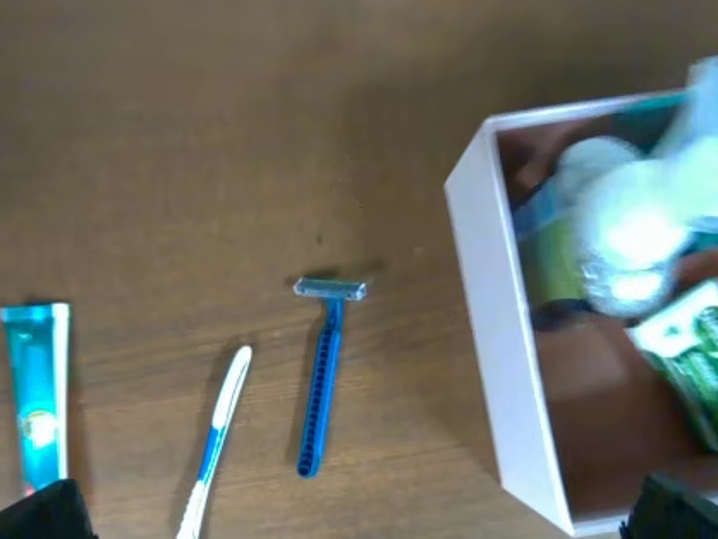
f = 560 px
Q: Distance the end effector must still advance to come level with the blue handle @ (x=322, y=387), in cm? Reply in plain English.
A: In the gripper's forward direction, the gap from the tips to the blue handle @ (x=322, y=387) measures 20.2 cm.
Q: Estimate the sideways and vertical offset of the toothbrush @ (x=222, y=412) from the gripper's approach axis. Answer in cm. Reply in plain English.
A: To center the toothbrush @ (x=222, y=412) on the tool axis, the gripper moves 8.0 cm left and 11.9 cm down.
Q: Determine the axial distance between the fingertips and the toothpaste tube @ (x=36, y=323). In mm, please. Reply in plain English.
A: The axial distance from the jaws to the toothpaste tube @ (x=36, y=323) is 209 mm.
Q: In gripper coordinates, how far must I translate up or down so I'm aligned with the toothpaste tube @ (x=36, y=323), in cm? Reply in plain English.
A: The TCP, moving up or down in the gripper's own frame to center on the toothpaste tube @ (x=36, y=323), needs to go 7.4 cm down.
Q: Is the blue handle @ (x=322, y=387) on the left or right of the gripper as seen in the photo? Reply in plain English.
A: For alignment with the blue handle @ (x=322, y=387), the direction of travel is left.
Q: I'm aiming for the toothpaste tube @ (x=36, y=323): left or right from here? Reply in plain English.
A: With respect to the fingers, the toothpaste tube @ (x=36, y=323) is located on the left.
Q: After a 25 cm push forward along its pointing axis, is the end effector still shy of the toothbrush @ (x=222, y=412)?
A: no
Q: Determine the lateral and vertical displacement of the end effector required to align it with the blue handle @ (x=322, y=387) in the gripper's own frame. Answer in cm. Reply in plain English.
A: The sideways and vertical offset from the gripper's axis to the blue handle @ (x=322, y=387) is 2.4 cm left and 11.1 cm down.
